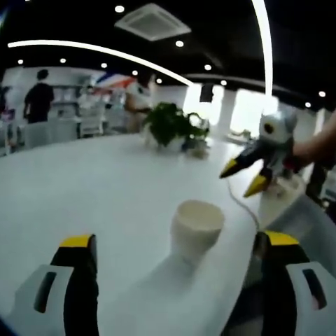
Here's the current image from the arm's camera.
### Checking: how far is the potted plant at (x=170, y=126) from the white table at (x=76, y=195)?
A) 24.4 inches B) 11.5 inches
A) 24.4 inches

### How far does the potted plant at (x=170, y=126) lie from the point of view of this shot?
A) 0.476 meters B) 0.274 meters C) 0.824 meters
C) 0.824 meters

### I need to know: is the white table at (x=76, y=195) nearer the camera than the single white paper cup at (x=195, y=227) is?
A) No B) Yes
A) No

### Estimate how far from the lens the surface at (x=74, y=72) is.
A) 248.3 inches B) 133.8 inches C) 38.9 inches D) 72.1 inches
B) 133.8 inches

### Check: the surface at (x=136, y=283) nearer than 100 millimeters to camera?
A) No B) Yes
A) No

